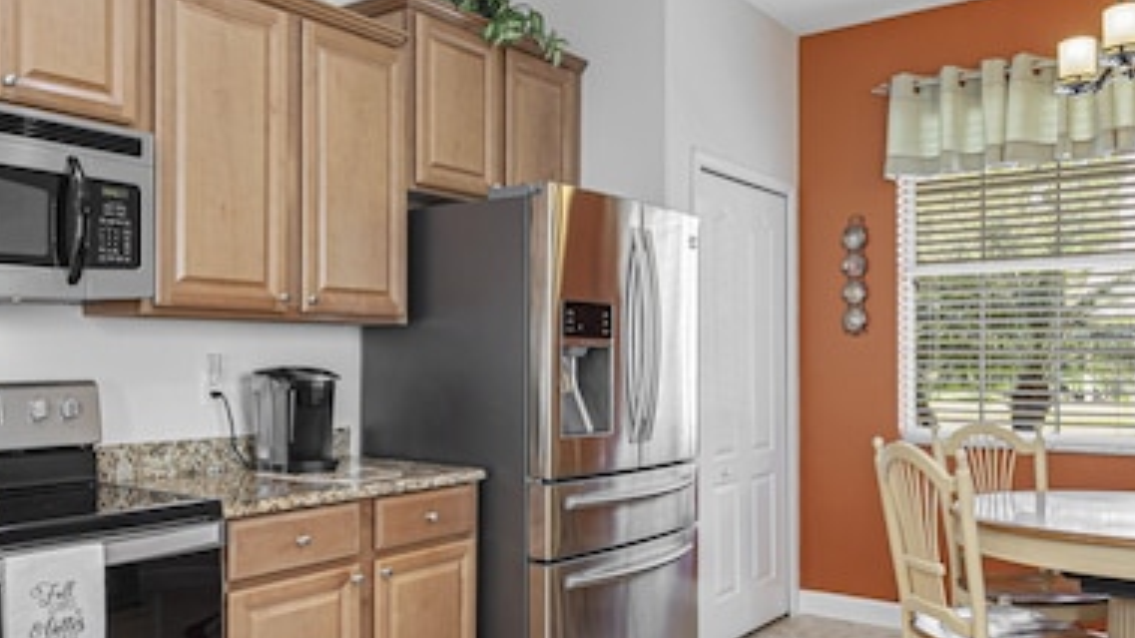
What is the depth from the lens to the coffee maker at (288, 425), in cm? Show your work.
Opposite edges: (294, 366), (294, 472)
Physical span across the view ≈ 32.2 cm
Span in pixels = 472 - 366 = 106 px
Focal length ≈ 1020 px
Depth = focal length · physical span / span in pixels = 1020 · 32.2 / 106 = 309.8 cm
